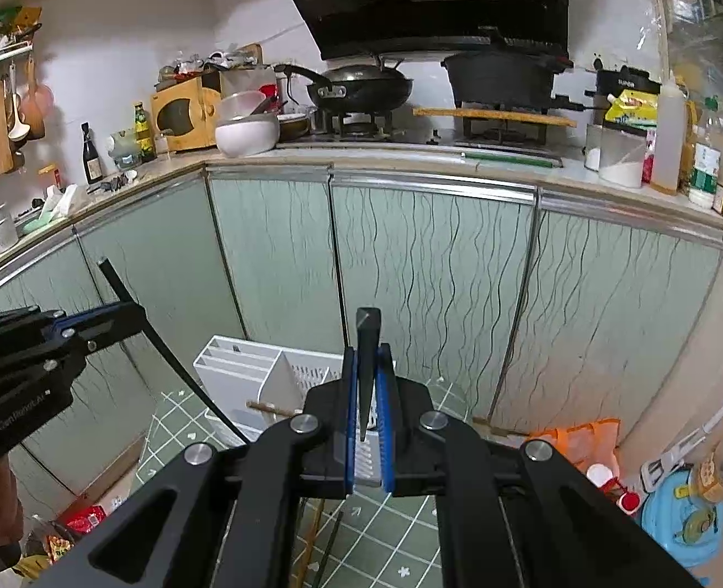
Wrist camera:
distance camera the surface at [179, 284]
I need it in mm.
932mm
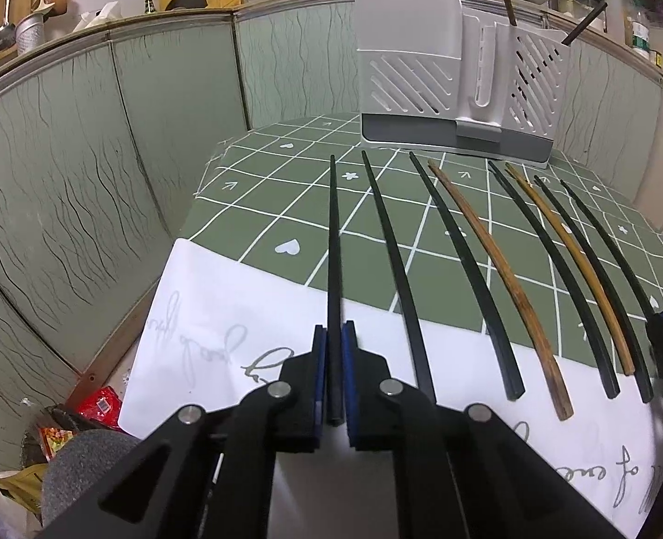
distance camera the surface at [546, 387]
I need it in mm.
97mm
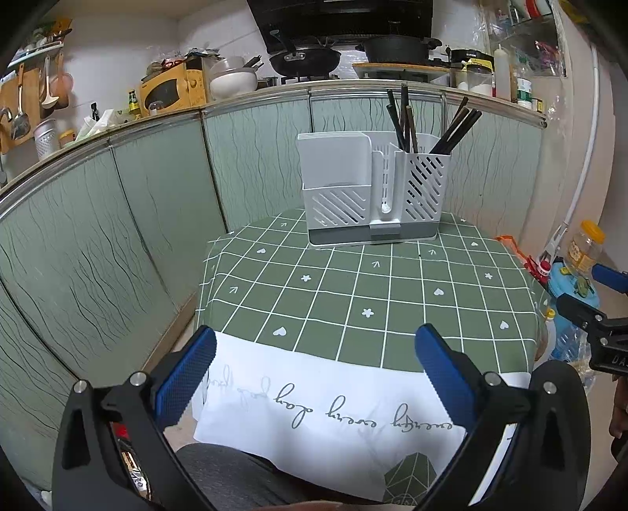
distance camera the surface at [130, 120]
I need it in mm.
824mm
